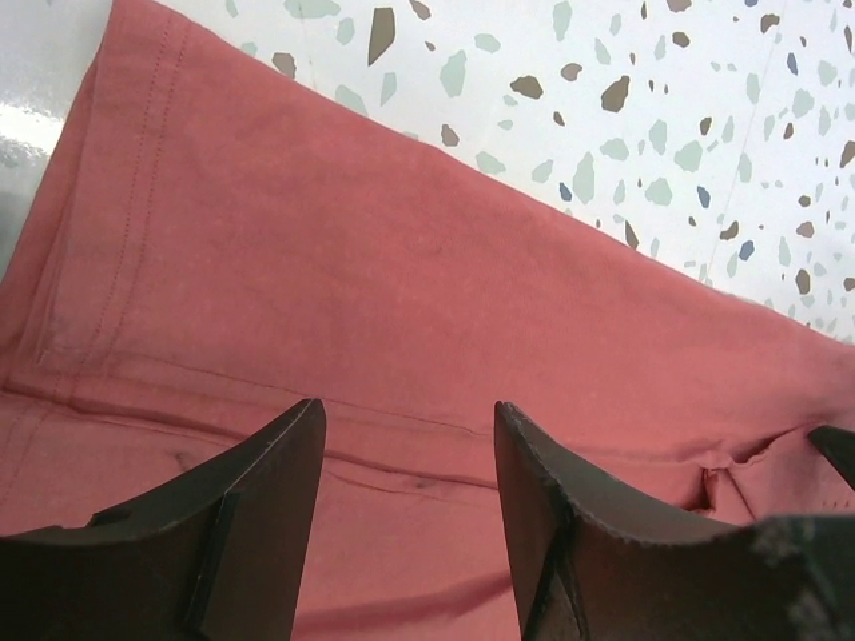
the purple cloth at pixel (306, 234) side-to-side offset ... not in the image
